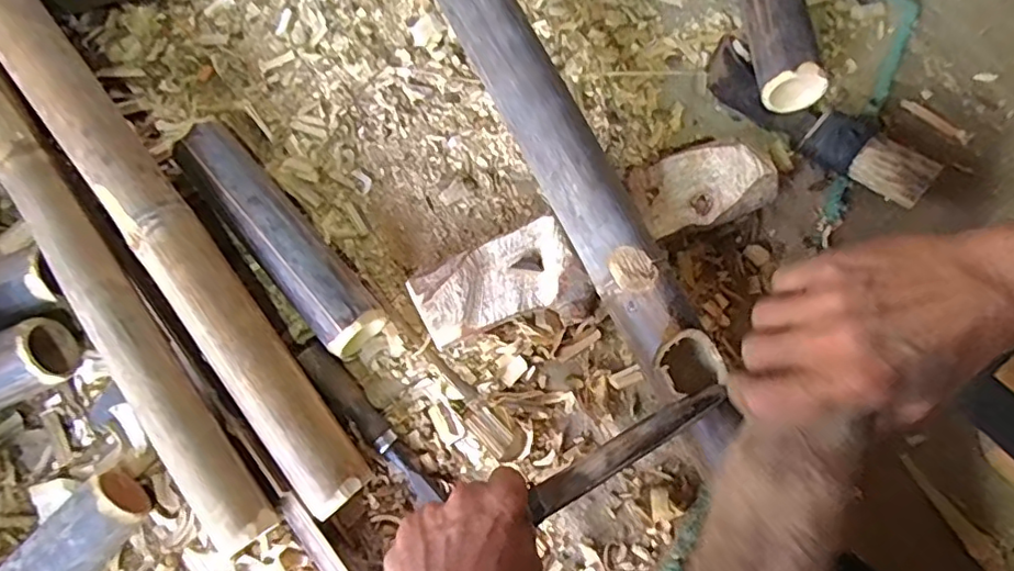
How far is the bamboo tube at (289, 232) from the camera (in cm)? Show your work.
Endpoints: (192, 128), (364, 344)
Physical size ~ 24.9 cm
Size in pixels = sqrt((364 - 192)**2 + (344 - 128)**2) = 276 px
Focal length ~ 620 px
Depth = focal length * physical size / size in pixels = 620 * 24.9 / 276 = 55.9 cm
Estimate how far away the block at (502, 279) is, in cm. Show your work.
Endpoints: (422, 322), (574, 253)
Physical size ~ 14.4 cm
Size in pixels = sqrt((574 - 422)**2 + (322 - 253)**2) = 167 px
Depth = focal length * physical size / size in pixels = 620 * 14.4 / 167 = 53.5 cm
